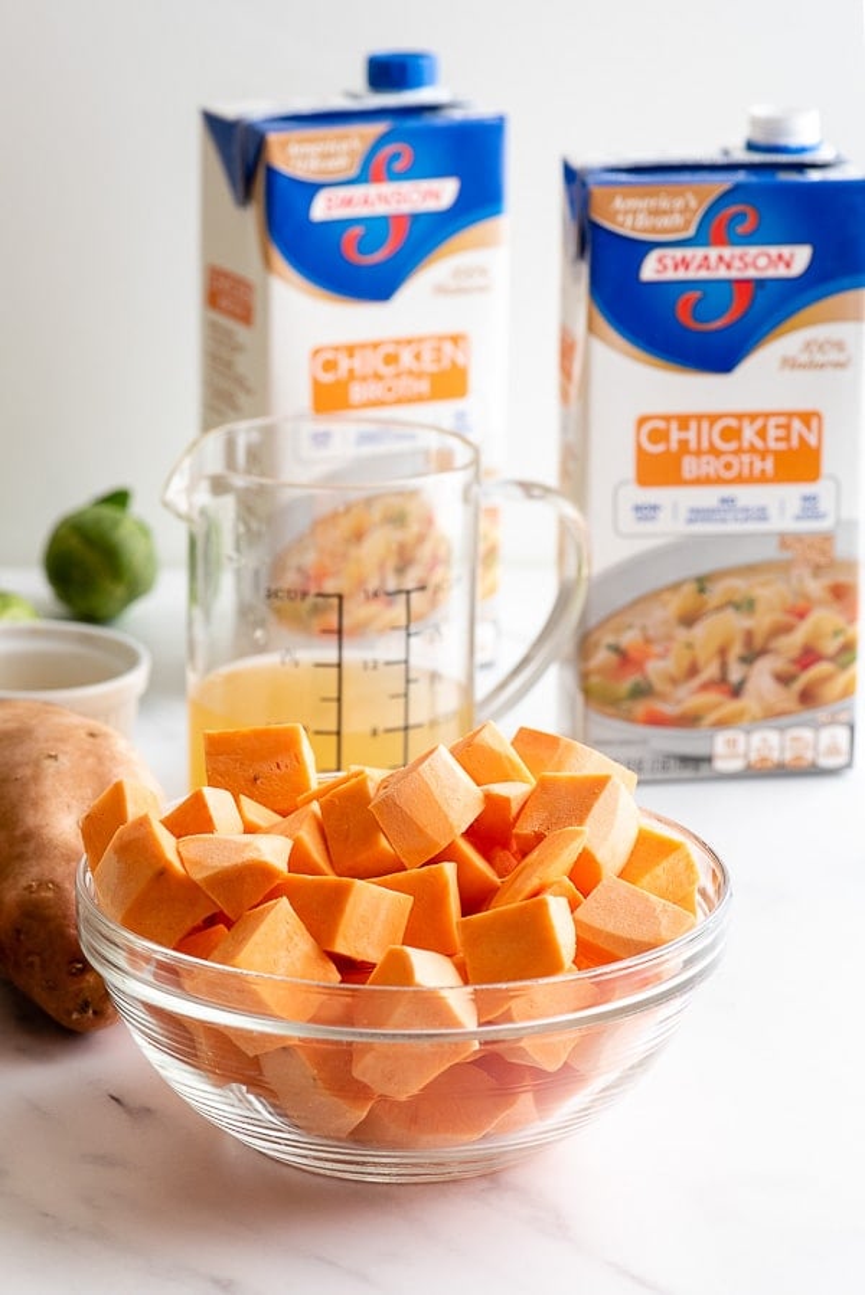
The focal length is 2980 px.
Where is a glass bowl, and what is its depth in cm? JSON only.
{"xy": [405, 1047], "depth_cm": 74.3}
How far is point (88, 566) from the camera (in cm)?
116.4
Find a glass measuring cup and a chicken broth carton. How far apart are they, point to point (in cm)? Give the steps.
Glass measuring cup: at (351, 585), depth ≈ 96.6 cm
Chicken broth carton: at (358, 264), depth ≈ 106.7 cm
Offset across the image ≈ 11.7 cm
Depth offset = 106.7 - 96.6 = 10.1 cm
Distance = √(offset across the image² + depth offset²) = √(11.7² + 10.1²) = 15.5 cm
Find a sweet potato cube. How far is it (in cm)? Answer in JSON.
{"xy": [440, 1111], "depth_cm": 75.7}
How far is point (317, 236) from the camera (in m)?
1.052
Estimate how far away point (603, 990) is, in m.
0.757
